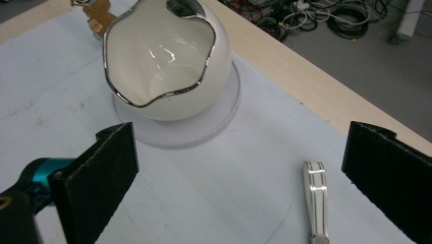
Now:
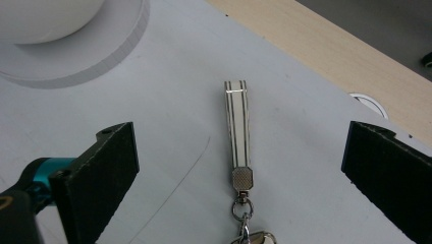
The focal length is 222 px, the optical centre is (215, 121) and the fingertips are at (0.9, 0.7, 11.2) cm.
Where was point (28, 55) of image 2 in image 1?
[161, 128]
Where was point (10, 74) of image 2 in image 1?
[147, 140]
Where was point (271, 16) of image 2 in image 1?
[334, 103]
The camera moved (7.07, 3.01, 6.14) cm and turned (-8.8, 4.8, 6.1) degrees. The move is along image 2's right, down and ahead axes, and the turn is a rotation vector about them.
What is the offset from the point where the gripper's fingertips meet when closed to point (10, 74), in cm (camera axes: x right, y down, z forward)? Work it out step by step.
Match in image 1: (147, 140)
Lens distortion: small
With the camera's turn undone = (147, 140) rotated by (8.8, -4.8, -6.1) degrees = (127, 114)
Disparity in x = 127 − 10 = 117 px
Pixels from centre = 127 − 215 = -88 px
Depth = (focal length × move right − pixels from centre × move ahead) ÷ disparity = (222 × 7.07 − (-88) × 6.14) ÷ 117 = (1569.54 − (-540.32)) ÷ 117 = 2109.86 ÷ 117 = 18.0 cm
Right of the camera ≈ -16.8 cm
Down from the camera ≈ -3.8 cm
From the fingertips = (right, down, depth) − fingertips = (-16.8, -3.8, 18.0) − (0.9, 0.7, 11.2) = (-17.7, -4.5, 6.8) cm
If I closed now, would that point be between the fingertips? no
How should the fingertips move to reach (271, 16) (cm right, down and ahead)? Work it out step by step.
Match in image 1: (334, 103)
Lens distortion: small
With the camera's turn undone = (334, 103) rotated by (8.8, -4.8, -6.1) degrees = (310, 58)
Disparity in y = 58 − 16 = 42 px
Pixels from centre = 58 − 121 = -63 px
Depth = (focal length × move down − pixels from centre × move ahead) ÷ disparity = (222 × 3.01 − (-63) × 6.14) ÷ 42 = (668.22 − (-386.82)) ÷ 42 = 1055.04 ÷ 42 = 25.1 cm
Right of the camera = (x − centre x) × depth ÷ focal length = (271 − 215) × 25.1 ÷ 222 = 6.3 cm
Down from the camera = (y − centre y) × depth ÷ focal length = (16 − 121) × 25.1 ÷ 222 = -11.9 cm
From the fingertips = (right, down, depth) − fingertips = (6.3, -11.9, 25.1) − (0.9, 0.7, 11.2) = (5.4, -12.6, 13.9) cm
If I closed now, would that point be between the fingertips? no
